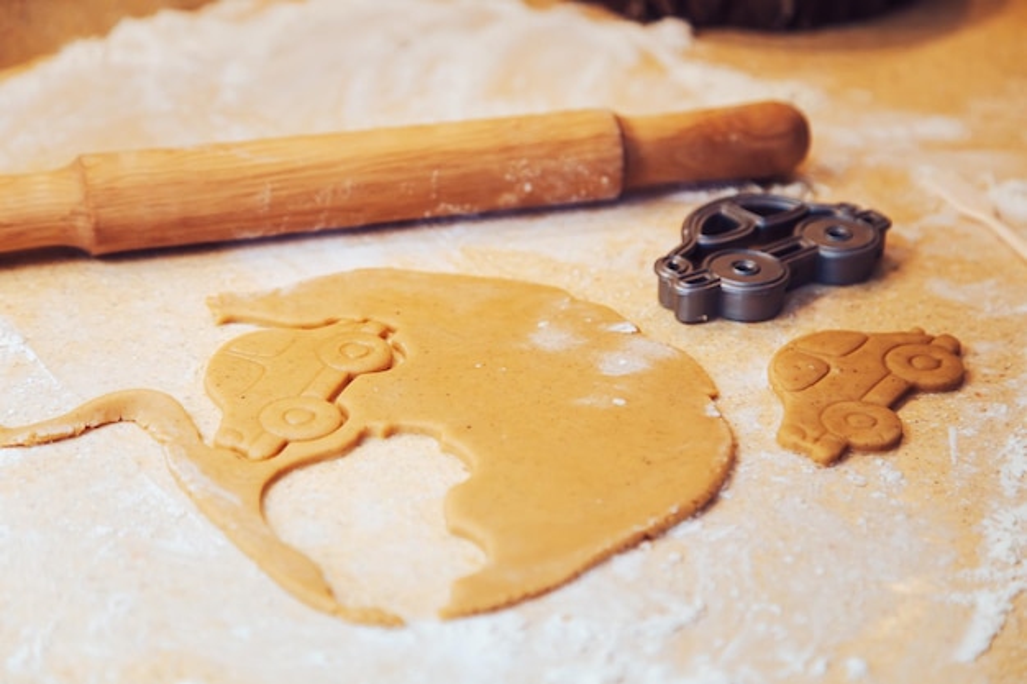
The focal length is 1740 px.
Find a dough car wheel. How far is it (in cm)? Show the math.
Position in the image: (301, 419)
Endpoints: (261, 419), (345, 419)
Size in pixels = 345 - 261 = 84 px
Physical size ≈ 2.3 cm
Distance = focal length × physical size / size in pixels = 1740 × 2.3 / 84 = 47.6 cm
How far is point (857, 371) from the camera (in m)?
0.495
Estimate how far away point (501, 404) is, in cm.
47.5
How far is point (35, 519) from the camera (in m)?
0.444
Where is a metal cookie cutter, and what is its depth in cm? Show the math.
Position in the image: (765, 255)
Endpoints: (660, 279), (890, 225)
Size in pixels = √((890 - 660)² + (279 - 225)²) = 236 px
Physical size ≈ 7.4 cm
Distance = focal length × physical size / size in pixels = 1740 × 7.4 / 236 = 54.6 cm
